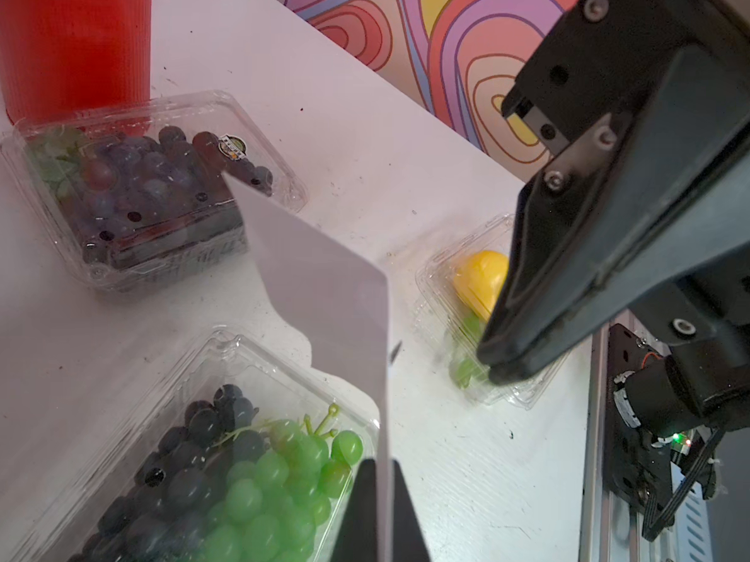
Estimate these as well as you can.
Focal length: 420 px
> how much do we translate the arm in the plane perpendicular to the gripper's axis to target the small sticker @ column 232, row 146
left: 0.11m, then up: 0.00m
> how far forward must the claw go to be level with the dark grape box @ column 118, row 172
0.22m
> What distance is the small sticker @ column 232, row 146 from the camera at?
0.34m
